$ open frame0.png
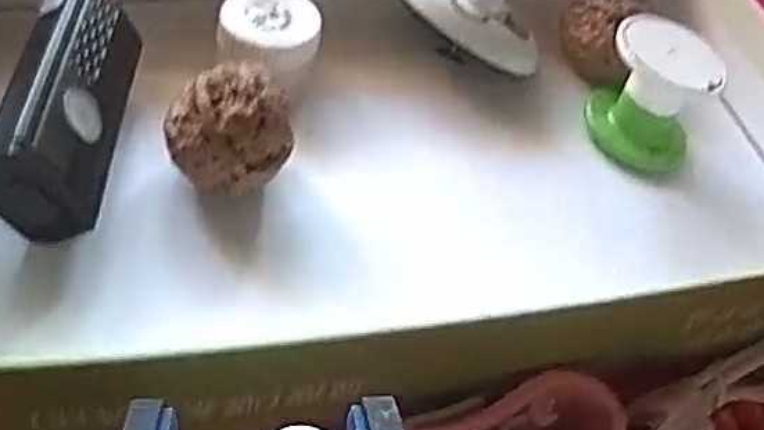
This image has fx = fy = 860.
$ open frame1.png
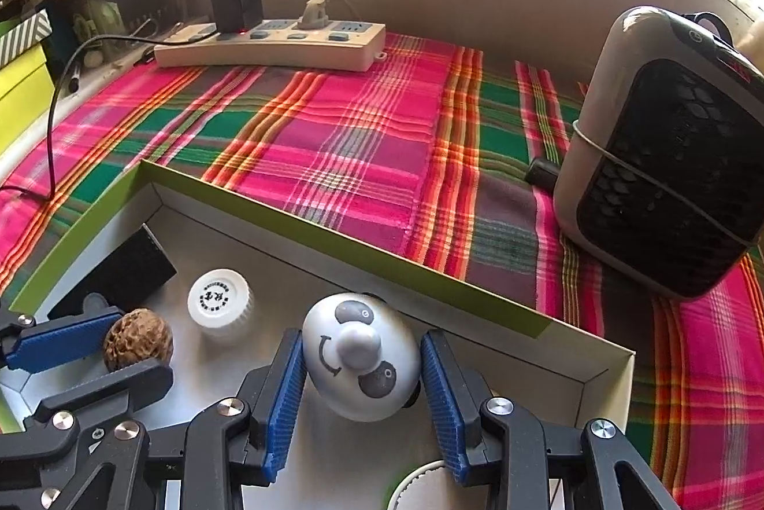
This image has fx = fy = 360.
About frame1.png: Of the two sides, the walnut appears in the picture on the left.
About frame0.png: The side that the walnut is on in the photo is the left.
